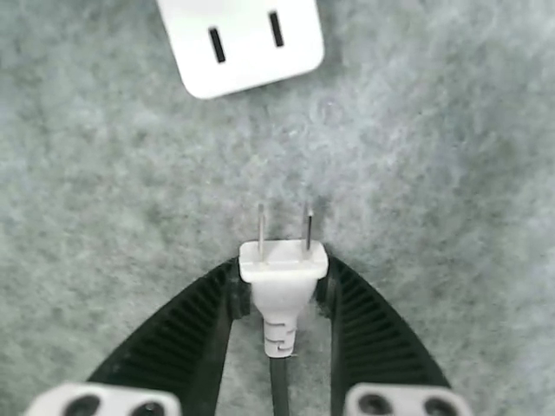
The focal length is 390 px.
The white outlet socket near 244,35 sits 77 mm from the camera.
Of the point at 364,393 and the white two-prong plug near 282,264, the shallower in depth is the point at 364,393.
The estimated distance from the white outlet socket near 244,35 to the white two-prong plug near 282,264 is 58 mm.
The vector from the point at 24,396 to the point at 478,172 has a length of 161 mm.
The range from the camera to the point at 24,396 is 130 mm.
